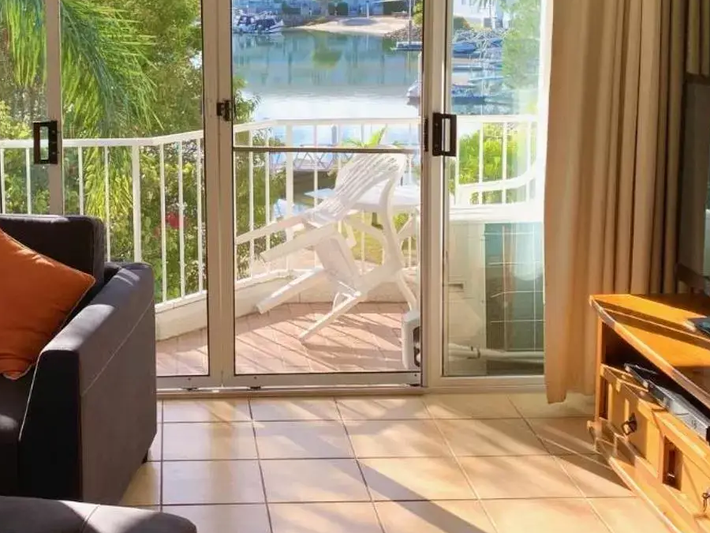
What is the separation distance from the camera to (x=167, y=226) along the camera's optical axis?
15.4ft

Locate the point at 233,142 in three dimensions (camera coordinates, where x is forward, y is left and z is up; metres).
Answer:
(4.38, 0.45, 0.46)

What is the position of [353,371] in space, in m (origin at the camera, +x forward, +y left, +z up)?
(4.72, 0.02, -0.41)

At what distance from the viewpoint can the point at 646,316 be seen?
12.9ft

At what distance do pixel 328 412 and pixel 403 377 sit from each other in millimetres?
398

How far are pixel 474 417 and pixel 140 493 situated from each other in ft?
4.40

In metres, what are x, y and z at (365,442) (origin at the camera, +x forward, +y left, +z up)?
(4.18, -0.03, -0.60)

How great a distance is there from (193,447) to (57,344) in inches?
45.6

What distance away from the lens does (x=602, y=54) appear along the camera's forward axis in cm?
418

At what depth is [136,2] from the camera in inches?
166

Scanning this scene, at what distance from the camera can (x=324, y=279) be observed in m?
4.74

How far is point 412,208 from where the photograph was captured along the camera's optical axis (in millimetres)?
4639

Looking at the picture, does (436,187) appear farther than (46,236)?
Yes

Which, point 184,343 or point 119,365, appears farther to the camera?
point 184,343

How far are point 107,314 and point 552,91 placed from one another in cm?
185

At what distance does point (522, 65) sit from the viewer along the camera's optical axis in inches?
174

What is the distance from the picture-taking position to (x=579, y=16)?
13.7ft

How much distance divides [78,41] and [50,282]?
1139 mm

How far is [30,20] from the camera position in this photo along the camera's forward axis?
4146 mm

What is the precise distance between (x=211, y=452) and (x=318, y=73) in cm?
142

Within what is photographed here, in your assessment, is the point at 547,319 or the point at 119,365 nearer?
the point at 119,365
